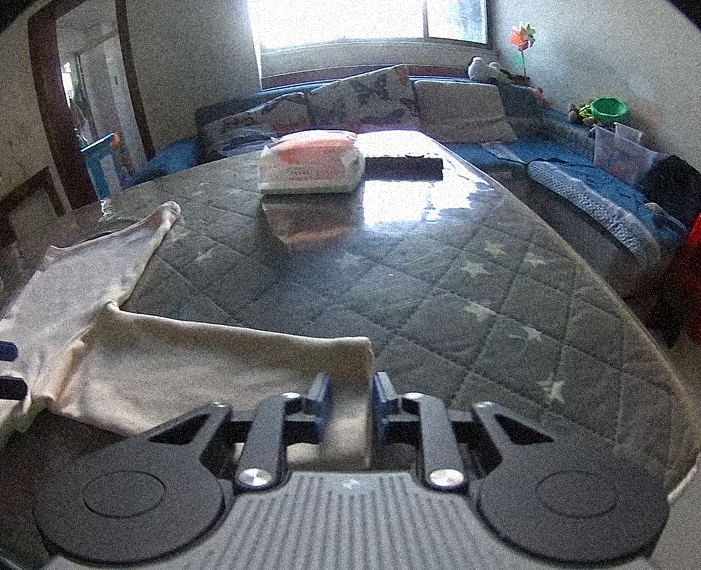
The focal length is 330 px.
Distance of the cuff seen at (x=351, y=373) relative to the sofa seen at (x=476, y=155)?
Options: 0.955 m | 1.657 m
1.657 m
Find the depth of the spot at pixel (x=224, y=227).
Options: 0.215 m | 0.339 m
0.339 m
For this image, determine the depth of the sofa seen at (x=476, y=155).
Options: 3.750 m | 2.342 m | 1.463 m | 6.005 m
1.463 m
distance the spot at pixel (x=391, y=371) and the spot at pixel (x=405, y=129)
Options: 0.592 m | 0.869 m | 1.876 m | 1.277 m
1.876 m
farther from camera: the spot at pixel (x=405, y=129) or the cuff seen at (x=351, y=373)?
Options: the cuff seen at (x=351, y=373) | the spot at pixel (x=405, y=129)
the spot at pixel (x=405, y=129)
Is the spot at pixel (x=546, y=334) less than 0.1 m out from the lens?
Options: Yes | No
No
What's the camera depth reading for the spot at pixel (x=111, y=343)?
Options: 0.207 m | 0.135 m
0.207 m
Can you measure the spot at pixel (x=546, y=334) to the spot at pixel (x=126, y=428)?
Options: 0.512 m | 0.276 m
0.276 m
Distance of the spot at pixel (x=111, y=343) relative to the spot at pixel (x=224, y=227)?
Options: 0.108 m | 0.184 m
0.184 m
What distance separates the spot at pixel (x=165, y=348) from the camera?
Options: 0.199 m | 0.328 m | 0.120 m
0.199 m
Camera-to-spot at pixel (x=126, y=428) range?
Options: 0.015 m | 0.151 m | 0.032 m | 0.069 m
0.151 m
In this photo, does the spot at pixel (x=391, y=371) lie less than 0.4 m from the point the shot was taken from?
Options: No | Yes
Yes
